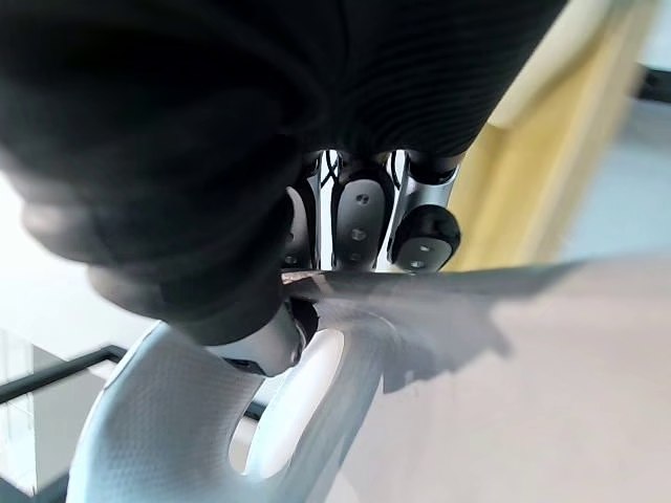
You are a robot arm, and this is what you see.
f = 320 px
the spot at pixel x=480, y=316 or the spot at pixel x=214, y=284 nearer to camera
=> spot at pixel x=214, y=284
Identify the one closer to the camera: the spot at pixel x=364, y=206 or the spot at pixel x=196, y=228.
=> spot at pixel x=196, y=228
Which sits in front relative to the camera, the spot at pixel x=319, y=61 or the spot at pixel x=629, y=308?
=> spot at pixel x=319, y=61
